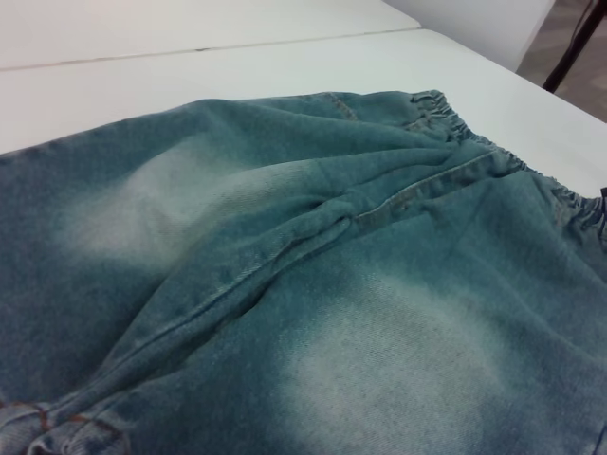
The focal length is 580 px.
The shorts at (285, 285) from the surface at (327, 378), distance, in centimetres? Roughly 5.0 cm.
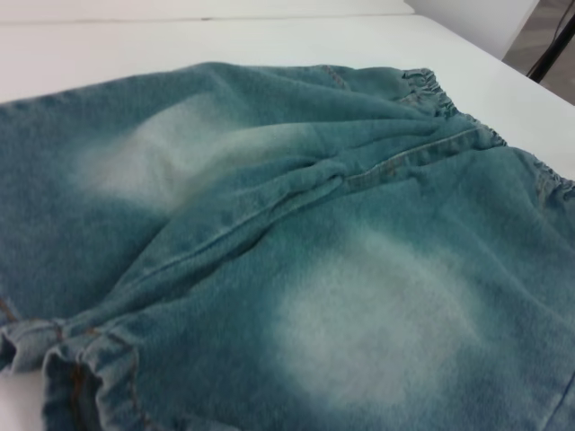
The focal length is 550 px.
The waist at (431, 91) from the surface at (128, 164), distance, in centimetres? Roughly 34.9 cm.
